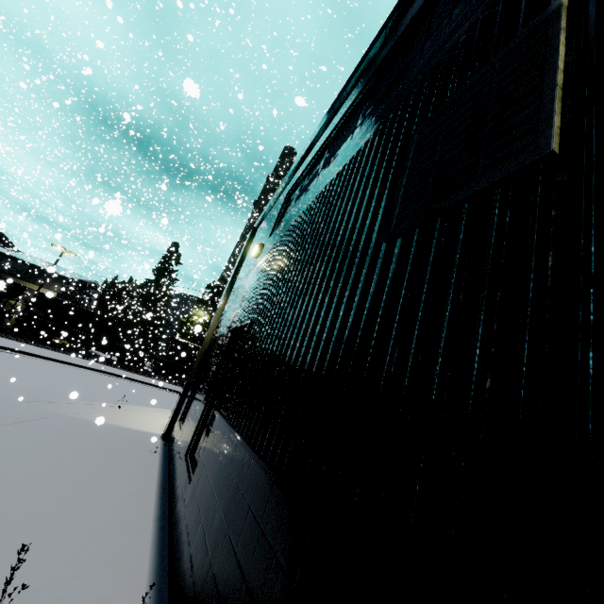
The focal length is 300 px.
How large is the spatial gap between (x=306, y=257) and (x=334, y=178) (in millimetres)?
1229

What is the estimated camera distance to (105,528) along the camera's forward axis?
12.8 ft

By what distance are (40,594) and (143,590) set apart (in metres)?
0.91

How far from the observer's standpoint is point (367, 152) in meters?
3.28

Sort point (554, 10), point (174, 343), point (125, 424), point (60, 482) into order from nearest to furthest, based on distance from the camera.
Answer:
point (554, 10) < point (60, 482) < point (125, 424) < point (174, 343)

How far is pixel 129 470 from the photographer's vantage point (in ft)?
19.7

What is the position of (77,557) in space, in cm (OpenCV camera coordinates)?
(-242, 276, 327)

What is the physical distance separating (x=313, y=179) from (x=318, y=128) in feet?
4.42

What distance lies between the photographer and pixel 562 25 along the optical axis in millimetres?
1375

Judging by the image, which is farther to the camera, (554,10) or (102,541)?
(102,541)

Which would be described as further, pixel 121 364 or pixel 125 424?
pixel 121 364

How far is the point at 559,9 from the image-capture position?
1.43 meters

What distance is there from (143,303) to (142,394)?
97.6 ft

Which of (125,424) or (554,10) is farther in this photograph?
(125,424)

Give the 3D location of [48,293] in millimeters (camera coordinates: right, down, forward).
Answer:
(-6368, -202, 7590)

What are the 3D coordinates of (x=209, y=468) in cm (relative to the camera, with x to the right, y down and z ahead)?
(-113, 205, 371)

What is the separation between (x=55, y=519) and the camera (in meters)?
3.75

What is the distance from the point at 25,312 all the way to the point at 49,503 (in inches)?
1424

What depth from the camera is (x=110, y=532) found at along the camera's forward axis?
387 centimetres

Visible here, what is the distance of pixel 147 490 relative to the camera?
5.41 meters

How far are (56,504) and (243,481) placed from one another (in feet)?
11.1

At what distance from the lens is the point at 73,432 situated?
7.05 meters

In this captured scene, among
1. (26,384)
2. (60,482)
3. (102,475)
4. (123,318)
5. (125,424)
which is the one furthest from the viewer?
(123,318)
